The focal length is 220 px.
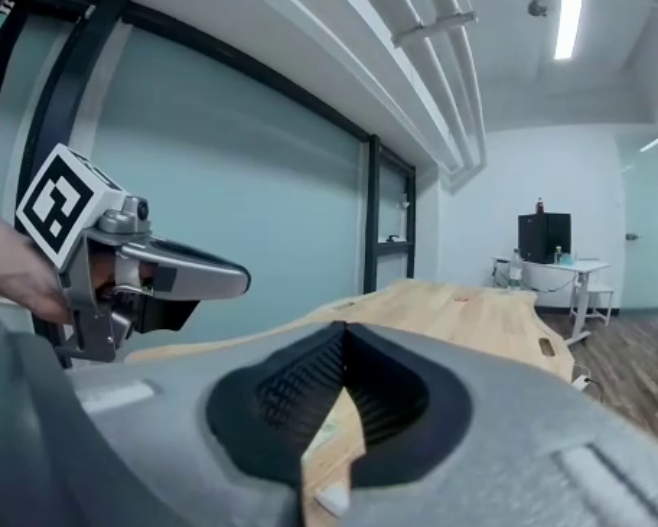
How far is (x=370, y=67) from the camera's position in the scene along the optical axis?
931 millimetres

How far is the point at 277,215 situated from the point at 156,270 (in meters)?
0.956

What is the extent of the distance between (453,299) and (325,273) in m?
0.753

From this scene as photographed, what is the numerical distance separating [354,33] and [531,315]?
1.475 metres

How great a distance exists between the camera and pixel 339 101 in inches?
41.08

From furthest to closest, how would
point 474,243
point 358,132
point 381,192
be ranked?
point 474,243, point 381,192, point 358,132

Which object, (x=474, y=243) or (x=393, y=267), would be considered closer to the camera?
(x=393, y=267)

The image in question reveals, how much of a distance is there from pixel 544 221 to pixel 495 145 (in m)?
1.513

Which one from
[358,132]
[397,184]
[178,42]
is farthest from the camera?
[397,184]

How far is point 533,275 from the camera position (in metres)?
2.127

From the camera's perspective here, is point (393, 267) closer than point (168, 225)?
No

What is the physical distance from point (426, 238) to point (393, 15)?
6.459 ft

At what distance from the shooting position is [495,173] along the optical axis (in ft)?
7.728

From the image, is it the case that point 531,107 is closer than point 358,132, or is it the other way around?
point 358,132

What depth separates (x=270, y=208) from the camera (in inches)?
40.11

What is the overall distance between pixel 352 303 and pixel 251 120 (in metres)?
0.936

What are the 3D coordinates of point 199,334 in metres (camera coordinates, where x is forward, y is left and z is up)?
(0.854, 0.531, -0.309)

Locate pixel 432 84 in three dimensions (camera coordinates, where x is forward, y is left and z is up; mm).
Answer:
(1006, -660, 1111)

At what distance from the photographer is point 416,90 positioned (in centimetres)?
113.7

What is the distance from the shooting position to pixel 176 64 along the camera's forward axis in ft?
1.767

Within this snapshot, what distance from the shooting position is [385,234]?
1.956 metres

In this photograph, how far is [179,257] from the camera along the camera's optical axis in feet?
0.527

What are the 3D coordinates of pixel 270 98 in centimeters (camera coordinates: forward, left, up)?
(88.4, 30.9, 80.7)
